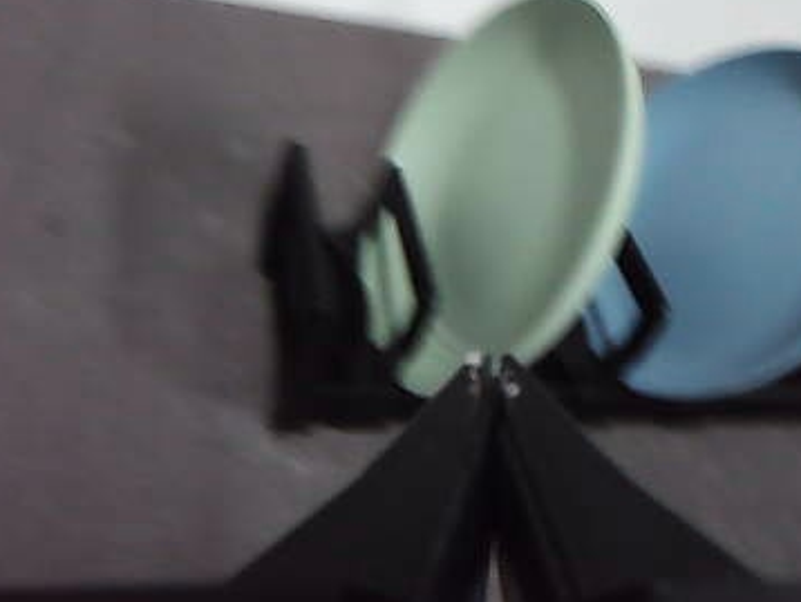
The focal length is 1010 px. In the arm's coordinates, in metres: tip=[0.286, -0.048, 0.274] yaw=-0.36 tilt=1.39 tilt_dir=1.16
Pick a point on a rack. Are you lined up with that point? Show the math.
Rack: at (321, 321)
Going straight down, the gripper lands: below the image
Gap right in the image ~ -0.019 m
Gap up in the image ~ 0.227 m
Image right, in the arm's axes = (cos(yaw), sin(yaw)) = (cos(-0.36), sin(-0.36)) = (0.936, -0.352)
Image up, in the arm's axes = (-sin(yaw), cos(yaw)) = (0.352, 0.936)
Move = gap right * image right + gap up * image up = -0.019 * (0.936, -0.352) + 0.227 * (0.352, 0.936) = (0.062, 0.219) m
Target = tip + move = (0.286, -0.048) + (0.062, 0.219) = (0.348, 0.171) m
Length of the move = sqrt(0.062**2 + 0.219**2) = 0.228 m
Lined up (within 0.02 m)? 0.228 >= 0.02, so no
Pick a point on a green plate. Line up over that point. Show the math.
Green plate: at (513, 173)
Going straight down, the gripper lands: below the image
Gap right in the image ~ 0.056 m
Gap up in the image ~ 0.337 m
Image right, in the arm's axes = (cos(yaw), sin(yaw)) = (cos(-0.36), sin(-0.36)) = (0.936, -0.352)
Image up, in the arm's axes = (-sin(yaw), cos(yaw)) = (0.352, 0.936)
Move = gap right * image right + gap up * image up = 0.056 * (0.936, -0.352) + 0.337 * (0.352, 0.936) = (0.171, 0.296) m
Target = tip + move = (0.286, -0.048) + (0.171, 0.296) = (0.457, 0.248) m
Length of the move = sqrt(0.171**2 + 0.296**2) = 0.342 m
Lined up before moving (within 0.02 m)? 0.342 >= 0.02, so no
